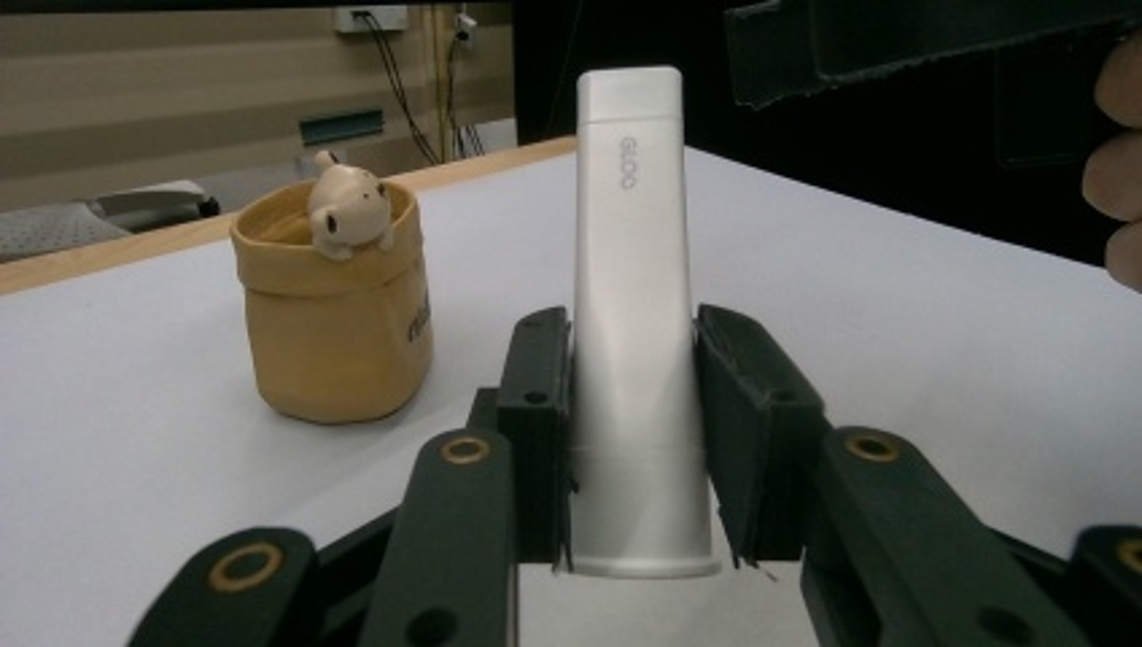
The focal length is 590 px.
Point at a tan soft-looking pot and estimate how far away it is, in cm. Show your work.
Location: (338, 316)
Edge pixels: (246, 311), (425, 291)
Apparent size = √((425 − 246)² + (311 − 291)²) = 180 px
True size ≈ 6.7 cm
Distance from the camera = focal length × true size / apparent size = 590 × 6.7 / 180 = 22.0 cm
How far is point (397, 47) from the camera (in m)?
1.398
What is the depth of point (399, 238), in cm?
22.3
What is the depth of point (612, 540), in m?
0.081
